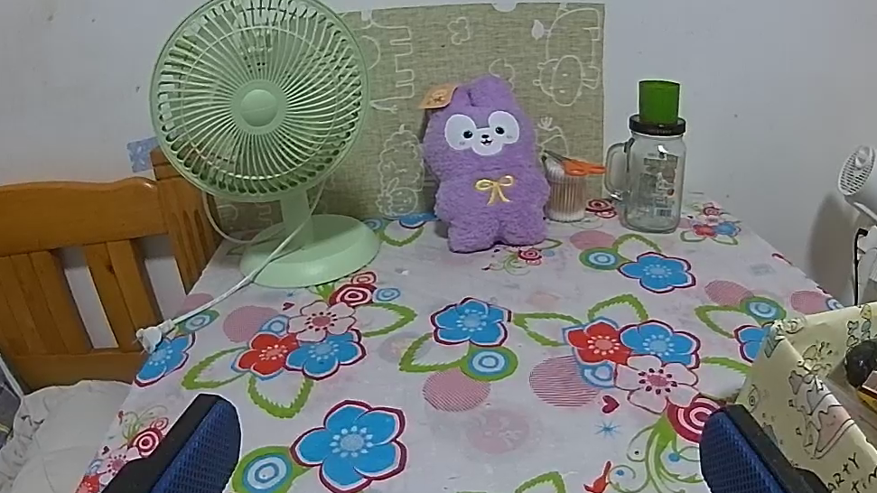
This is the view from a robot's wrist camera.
Looking at the image, the green desk fan seen at (266, 125) is positioned relative to the wooden headboard seen at (9, 260) in this vertical direction: up.
The vertical direction in the picture that takes the wooden headboard seen at (9, 260) to the purple plush toy seen at (487, 173) is up.
The horizontal direction the purple plush toy seen at (487, 173) must move in the image to reach the wooden headboard seen at (9, 260) is left.
Since the green desk fan seen at (266, 125) won't move, the purple plush toy seen at (487, 173) must go to the left in the image to meet it.
